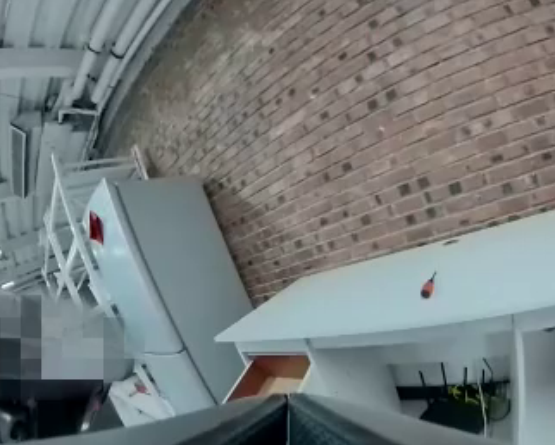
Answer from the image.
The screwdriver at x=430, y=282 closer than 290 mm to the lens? no
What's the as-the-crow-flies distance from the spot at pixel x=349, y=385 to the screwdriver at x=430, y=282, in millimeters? ~467 mm
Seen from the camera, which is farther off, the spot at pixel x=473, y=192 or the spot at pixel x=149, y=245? the spot at pixel x=149, y=245
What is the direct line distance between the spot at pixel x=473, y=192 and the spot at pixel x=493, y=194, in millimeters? Around 75 mm.
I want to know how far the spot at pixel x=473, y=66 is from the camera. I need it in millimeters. That's 735 mm.
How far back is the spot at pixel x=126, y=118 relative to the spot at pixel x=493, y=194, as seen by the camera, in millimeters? About 1232 mm.
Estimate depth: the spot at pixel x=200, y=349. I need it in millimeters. Its depth is about 1122 mm.
